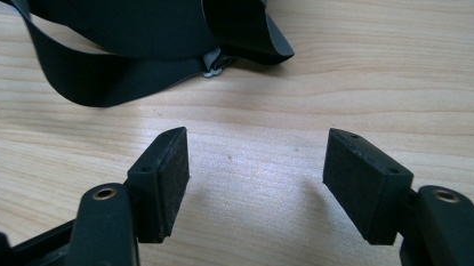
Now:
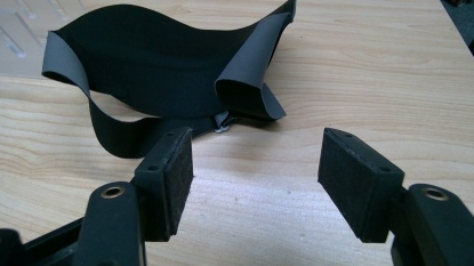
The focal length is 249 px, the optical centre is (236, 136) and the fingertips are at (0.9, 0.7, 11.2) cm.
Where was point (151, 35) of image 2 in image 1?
out of view
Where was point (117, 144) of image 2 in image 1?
[77, 91]
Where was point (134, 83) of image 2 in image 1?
[99, 15]
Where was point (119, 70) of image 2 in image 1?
out of view
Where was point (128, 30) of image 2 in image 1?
out of view
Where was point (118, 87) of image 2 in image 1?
[78, 15]
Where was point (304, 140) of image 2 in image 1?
[315, 88]
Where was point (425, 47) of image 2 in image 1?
out of view
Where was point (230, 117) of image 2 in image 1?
[222, 55]
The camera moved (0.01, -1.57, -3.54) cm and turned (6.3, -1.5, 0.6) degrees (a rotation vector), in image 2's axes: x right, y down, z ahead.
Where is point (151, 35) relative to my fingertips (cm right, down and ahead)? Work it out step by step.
Match in image 1: out of view, so can't triangulate
Depth ≈ 22.8 cm
Right of the camera = (x − centre x) × depth / focal length = (151 − 236) × 22.8 / 249 = -7.8 cm
Down from the camera = (y − centre y) × depth / focal length = (35 − 136) × 22.8 / 249 = -9.2 cm
From the fingertips = (right, down, depth) − fingertips = (-7.8, -9.2, 22.8) − (0.9, 0.7, 11.2) = (-8.7, -9.9, 11.6) cm
Would the fingertips close on that exact spot? no
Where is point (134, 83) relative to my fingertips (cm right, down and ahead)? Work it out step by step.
Match in image 1: (99, 15)
Lens distortion: small
With the camera's turn undone = (99, 15) rotated by (-6.3, 1.5, -0.6) degrees = (112, 50)
Disparity in y = 50 − 83 = -33 px
Pixels from centre = 50 − 136 = -86 px
Depth = (focal length × move down − pixels from centre × move ahead) / disparity = (249 × (-1.57) − (-86) × (-3.54)) / (-33) = (-390.93 − 304.44) / (-33) = -695.37 / (-33) = 21.1 cm
Right of the camera = (x − centre x) × depth / focal length = (134 − 236) × 21.1 / 249 = -8.6 cm
Down from the camera = (y − centre y) × depth / focal length = (83 − 136) × 21.1 / 249 = -4.5 cm
From the fingertips = (right, down, depth) − fingertips = (-8.6, -4.5, 21.1) − (0.9, 0.7, 11.2) = (-9.5, -5.2, 9.9) cm
Would the fingertips close on that exact spot? no
